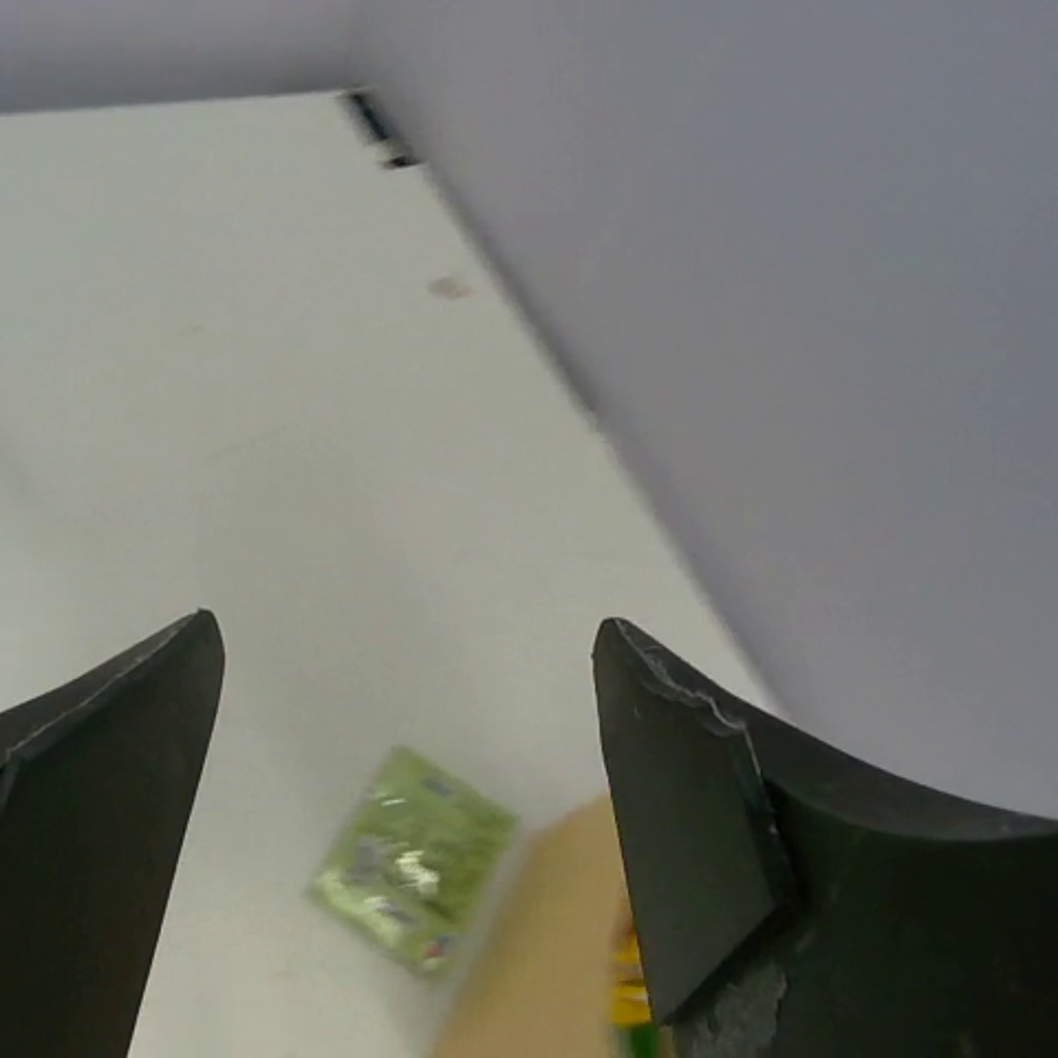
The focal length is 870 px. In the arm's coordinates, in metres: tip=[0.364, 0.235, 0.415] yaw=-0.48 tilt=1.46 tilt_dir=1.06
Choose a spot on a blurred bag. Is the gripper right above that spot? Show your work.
Blurred bag: pixel (543, 959)
Spot straight below the gripper: (217, 941)
Gap right in the image ≈ 0.150 m
Gap up in the image ≈ -0.015 m
Image right, in the arm's axes = (cos(yaw), sin(yaw)) = (cos(-0.48), sin(-0.48)) = (0.887, -0.462)
Image up, in the arm's axes = (-sin(yaw), cos(yaw)) = (0.462, 0.887)
Move = gap right × image right + gap up × image up = 0.150 × (0.887, -0.462) + (-0.015) × (0.462, 0.887) = (0.126, -0.083) m
New position = tip + move = (0.364, 0.235) + (0.126, -0.083) = (0.490, 0.152) m
Length of the move = √(0.126² + (-0.083)²) = 0.151 m
Lined up (within 0.02 m)? 0.151 ≥ 0.02, so no
